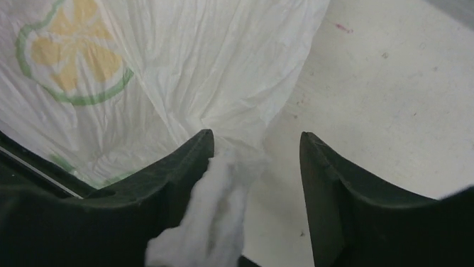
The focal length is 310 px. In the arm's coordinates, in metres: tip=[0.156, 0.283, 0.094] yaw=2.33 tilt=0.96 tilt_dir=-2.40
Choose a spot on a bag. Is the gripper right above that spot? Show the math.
Bag: at (211, 214)
Where the gripper would land: (255, 134)
Error right in the image ≈ -0.014 m
Error up in the image ≈ -0.024 m
Image right, in the arm's axes = (cos(yaw), sin(yaw)) = (cos(2.33), sin(2.33)) = (-0.688, 0.725)
Image up, in the arm's axes = (-sin(yaw), cos(yaw)) = (-0.725, -0.688)
Move = error right × image right + error up × image up = -0.014 × (-0.688, 0.725) + (-0.024) × (-0.725, -0.688) = (0.027, 0.006) m
Goal = tip + move = (0.156, 0.283) + (0.027, 0.006) = (0.183, 0.289) m
Distance to move = √(0.027² + 0.006²) = 0.028 m
Lined up (within 0.02 m)? 0.028 ≥ 0.02, so no
